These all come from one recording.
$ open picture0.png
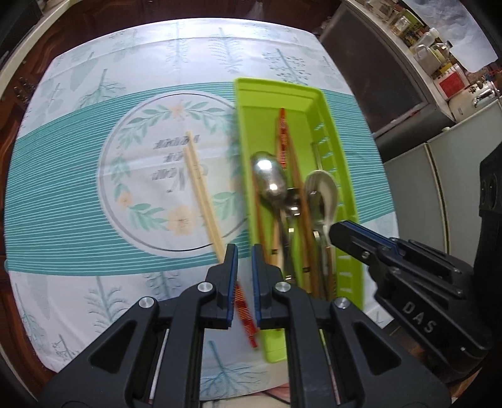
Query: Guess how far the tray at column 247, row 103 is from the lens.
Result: 0.228 m
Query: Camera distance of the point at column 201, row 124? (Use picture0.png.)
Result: 0.219 m
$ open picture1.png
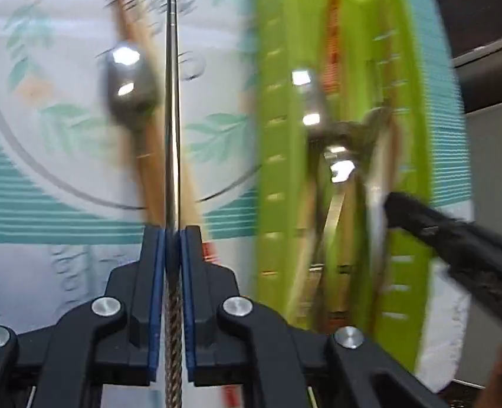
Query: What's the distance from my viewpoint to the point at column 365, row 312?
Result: 0.225 m
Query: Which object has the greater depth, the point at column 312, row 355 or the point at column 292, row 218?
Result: the point at column 292, row 218
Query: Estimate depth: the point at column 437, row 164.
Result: 0.293 m
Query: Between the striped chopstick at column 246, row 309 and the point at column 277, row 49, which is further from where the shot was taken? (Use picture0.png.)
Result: the point at column 277, row 49
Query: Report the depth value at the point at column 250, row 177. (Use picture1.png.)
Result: 0.205 m
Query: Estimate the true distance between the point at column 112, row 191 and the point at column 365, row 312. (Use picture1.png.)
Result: 0.173 m
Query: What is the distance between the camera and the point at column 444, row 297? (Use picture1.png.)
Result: 0.295 m
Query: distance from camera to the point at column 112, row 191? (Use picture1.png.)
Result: 0.169 m
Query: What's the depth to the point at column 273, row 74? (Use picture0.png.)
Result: 0.266 m
